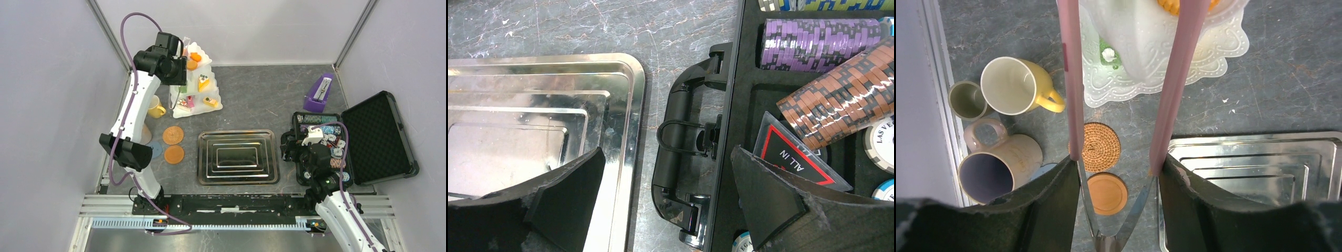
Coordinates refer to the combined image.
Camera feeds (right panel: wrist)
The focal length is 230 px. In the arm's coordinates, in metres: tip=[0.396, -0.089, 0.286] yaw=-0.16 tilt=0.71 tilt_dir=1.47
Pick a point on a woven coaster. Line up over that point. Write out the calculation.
Woven coaster: pixel (1098, 147)
Where the gripper would land: (1128, 111)
Offset right in the image ≈ -0.056 m
Offset up in the image ≈ -0.068 m
Image right, in the arm's axes = (cos(yaw), sin(yaw)) = (cos(-0.16), sin(-0.16)) = (0.987, -0.159)
Image up, in the arm's axes = (-sin(yaw), cos(yaw)) = (0.159, 0.987)
Move = offset right · image right + offset up · image up = -0.056 · (0.987, -0.159) + (-0.068) · (0.159, 0.987) = (-0.066, -0.058) m
New position = tip + move = (0.396, -0.089) + (-0.066, -0.058) = (0.330, -0.147) m
Distance to move = √((-0.066)² + (-0.058)²) = 0.088 m
Already lined up (within 0.02 m)? 0.088 ≥ 0.02, so no
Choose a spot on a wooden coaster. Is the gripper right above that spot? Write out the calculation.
Wooden coaster: pixel (1108, 192)
Where the gripper would land: (1128, 111)
Offset right in the image ≈ -0.041 m
Offset up in the image ≈ -0.162 m
Image right, in the arm's axes = (cos(yaw), sin(yaw)) = (cos(-0.16), sin(-0.16)) = (0.987, -0.159)
Image up, in the arm's axes = (-sin(yaw), cos(yaw)) = (0.159, 0.987)
Move = offset right · image right + offset up · image up = -0.041 · (0.987, -0.159) + (-0.162) · (0.159, 0.987) = (-0.066, -0.153) m
New position = tip + move = (0.396, -0.089) + (-0.066, -0.153) = (0.330, -0.242) m
Distance to move = √((-0.066)² + (-0.153)²) = 0.167 m
Lined up (within 0.02 m)? 0.167 ≥ 0.02, so no
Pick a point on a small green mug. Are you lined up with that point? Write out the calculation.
Small green mug: pixel (967, 100)
Where the gripper would land: (1128, 111)
Offset right in the image ≈ -0.284 m
Offset up in the image ≈ 0.025 m
Image right, in the arm's axes = (cos(yaw), sin(yaw)) = (cos(-0.16), sin(-0.16)) = (0.987, -0.159)
Image up, in the arm's axes = (-sin(yaw), cos(yaw)) = (0.159, 0.987)
Move = offset right · image right + offset up · image up = -0.284 · (0.987, -0.159) + 0.025 · (0.159, 0.987) = (-0.276, 0.070) m
New position = tip + move = (0.396, -0.089) + (-0.276, 0.070) = (0.120, -0.019) m
Distance to move = √((-0.276)² + 0.070²) = 0.285 m
Lined up (within 0.02 m)? 0.285 ≥ 0.02, so no
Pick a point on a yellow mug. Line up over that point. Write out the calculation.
Yellow mug: pixel (1009, 86)
Where the gripper would land: (1128, 111)
Offset right in the image ≈ -0.188 m
Offset up in the image ≈ 0.047 m
Image right, in the arm's axes = (cos(yaw), sin(yaw)) = (cos(-0.16), sin(-0.16)) = (0.987, -0.159)
Image up, in the arm's axes = (-sin(yaw), cos(yaw)) = (0.159, 0.987)
Move = offset right · image right + offset up · image up = -0.188 · (0.987, -0.159) + 0.047 · (0.159, 0.987) = (-0.178, 0.076) m
New position = tip + move = (0.396, -0.089) + (-0.178, 0.076) = (0.218, -0.013) m
Distance to move = √((-0.178)² + 0.076²) = 0.194 m
Already lined up (within 0.02 m)? 0.194 ≥ 0.02, so no
